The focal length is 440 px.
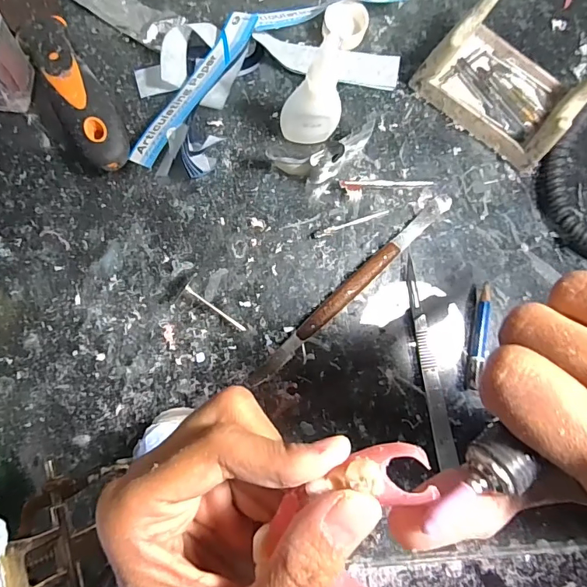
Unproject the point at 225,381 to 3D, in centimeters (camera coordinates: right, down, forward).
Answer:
(-4.2, 5.3, 26.8)

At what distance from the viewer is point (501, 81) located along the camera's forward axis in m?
0.309

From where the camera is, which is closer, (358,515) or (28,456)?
(358,515)

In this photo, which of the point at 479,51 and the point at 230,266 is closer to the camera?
the point at 230,266

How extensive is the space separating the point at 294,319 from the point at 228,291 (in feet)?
0.146

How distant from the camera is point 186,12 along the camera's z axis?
0.973ft

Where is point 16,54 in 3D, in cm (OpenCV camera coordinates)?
(-16.8, -14.5, 25.7)

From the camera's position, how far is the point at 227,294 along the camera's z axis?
27.6 cm

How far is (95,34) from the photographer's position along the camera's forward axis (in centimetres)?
28.8

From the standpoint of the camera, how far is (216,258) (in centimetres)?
27.8

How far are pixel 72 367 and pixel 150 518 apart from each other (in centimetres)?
15.4

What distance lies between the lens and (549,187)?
304 mm

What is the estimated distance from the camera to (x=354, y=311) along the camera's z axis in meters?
0.285

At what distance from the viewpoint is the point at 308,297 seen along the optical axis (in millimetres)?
283

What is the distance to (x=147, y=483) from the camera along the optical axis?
136 mm

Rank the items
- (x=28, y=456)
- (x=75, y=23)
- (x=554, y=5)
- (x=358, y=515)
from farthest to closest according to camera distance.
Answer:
(x=554, y=5)
(x=75, y=23)
(x=28, y=456)
(x=358, y=515)

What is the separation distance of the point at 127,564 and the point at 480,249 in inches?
10.48

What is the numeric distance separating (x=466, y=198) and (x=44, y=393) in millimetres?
295

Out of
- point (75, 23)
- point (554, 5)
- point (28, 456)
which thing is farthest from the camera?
point (554, 5)

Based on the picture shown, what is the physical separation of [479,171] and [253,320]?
18.2 cm

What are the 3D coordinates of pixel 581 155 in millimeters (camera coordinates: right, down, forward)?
(197, -94, 318)

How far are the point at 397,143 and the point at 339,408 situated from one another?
0.178 metres

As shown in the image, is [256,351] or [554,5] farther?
[554,5]
